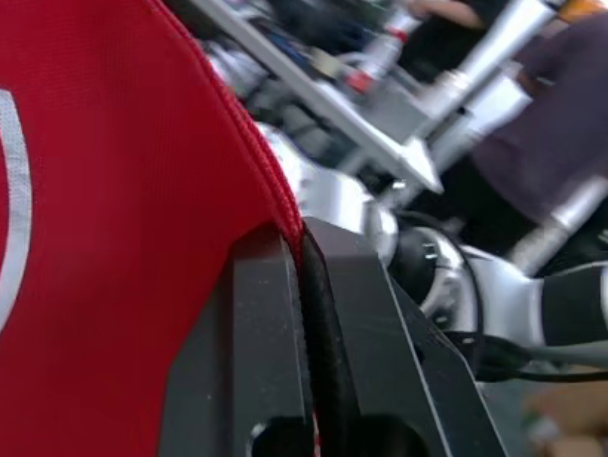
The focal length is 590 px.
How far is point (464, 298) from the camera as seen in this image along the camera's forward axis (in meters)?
0.361

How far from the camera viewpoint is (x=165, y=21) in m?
0.099

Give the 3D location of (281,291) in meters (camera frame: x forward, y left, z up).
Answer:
(0.076, 0.003, -0.008)

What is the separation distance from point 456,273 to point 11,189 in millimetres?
286

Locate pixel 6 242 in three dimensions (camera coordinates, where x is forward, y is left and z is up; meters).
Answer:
(0.115, 0.061, -0.003)

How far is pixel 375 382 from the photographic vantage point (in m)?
0.066

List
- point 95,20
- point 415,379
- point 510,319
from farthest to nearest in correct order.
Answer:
point 510,319 → point 95,20 → point 415,379

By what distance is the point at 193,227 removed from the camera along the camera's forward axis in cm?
10.8

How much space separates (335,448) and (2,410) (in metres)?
0.092

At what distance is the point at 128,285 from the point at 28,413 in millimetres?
39

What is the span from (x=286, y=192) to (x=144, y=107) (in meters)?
0.033

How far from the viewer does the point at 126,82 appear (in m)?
0.104

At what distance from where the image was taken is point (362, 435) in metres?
0.064

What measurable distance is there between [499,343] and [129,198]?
1.006 feet

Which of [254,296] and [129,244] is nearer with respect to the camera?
[254,296]

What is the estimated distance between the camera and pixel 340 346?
0.231ft

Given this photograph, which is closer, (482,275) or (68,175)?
(68,175)

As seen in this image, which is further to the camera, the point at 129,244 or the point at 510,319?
the point at 510,319

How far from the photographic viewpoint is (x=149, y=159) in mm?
107

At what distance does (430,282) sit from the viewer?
34.8 centimetres

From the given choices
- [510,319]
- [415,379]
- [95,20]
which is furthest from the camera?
[510,319]

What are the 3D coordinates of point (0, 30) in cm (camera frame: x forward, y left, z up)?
(10.5, 5.9, 3.8)

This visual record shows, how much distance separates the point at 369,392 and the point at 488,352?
0.324m
